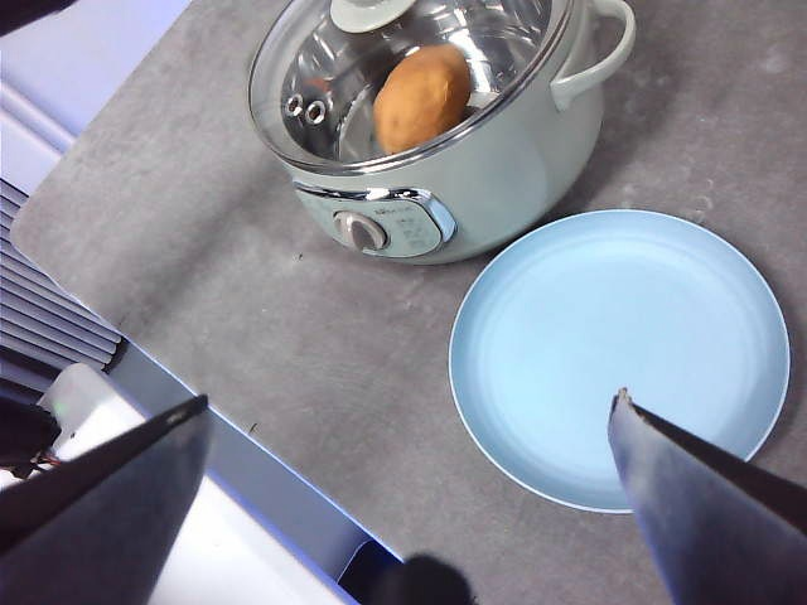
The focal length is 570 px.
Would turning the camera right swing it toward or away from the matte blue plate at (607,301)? toward
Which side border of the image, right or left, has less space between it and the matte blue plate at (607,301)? right
